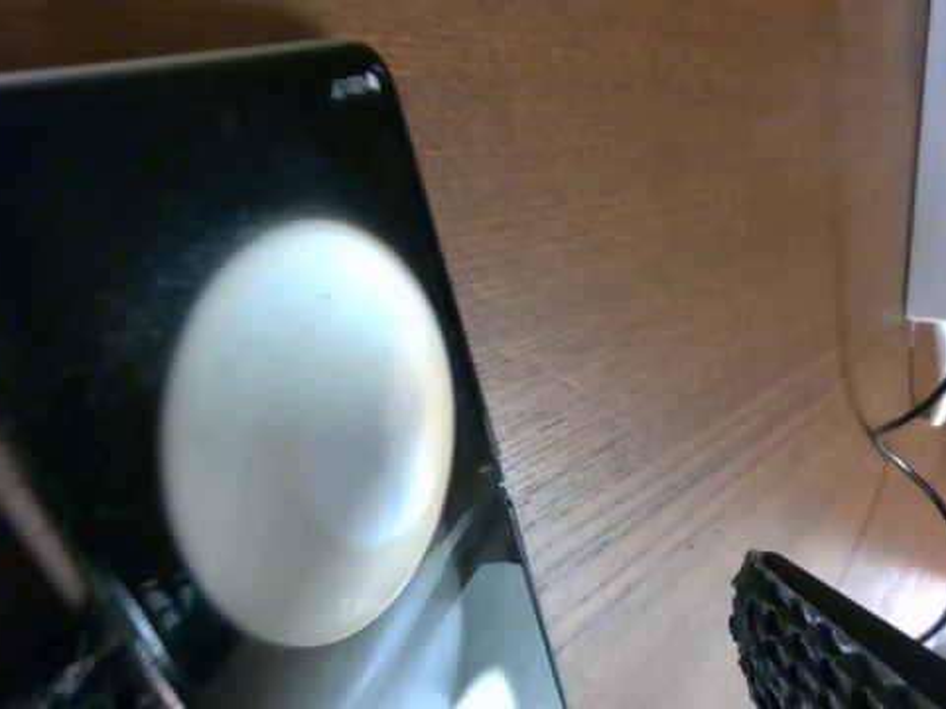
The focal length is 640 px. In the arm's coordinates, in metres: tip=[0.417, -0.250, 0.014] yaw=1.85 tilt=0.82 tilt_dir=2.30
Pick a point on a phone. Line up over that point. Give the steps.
Phone: pixel (81, 180)
Going straight down, the gripper lands at: (378, 519)
Offset right in the image: about -0.046 m
Offset up in the image: about 0.056 m
Image right, in the arm's axes = (cos(yaw), sin(yaw)) = (cos(1.85), sin(1.85)) = (-0.276, 0.961)
Image up, in the arm's axes = (-sin(yaw), cos(yaw)) = (-0.961, -0.276)
Move = offset right * image right + offset up * image up = -0.046 * (-0.276, 0.961) + 0.056 * (-0.961, -0.276) = (-0.041, -0.060) m
Goal = tip + move = (0.417, -0.250) + (-0.041, -0.060) = (0.376, -0.310) m
Distance to move = sqrt((-0.041)^2 + (-0.060)^2) = 0.073 m
Lined up already (within 0.02 m)? 0.073 >= 0.02, so no
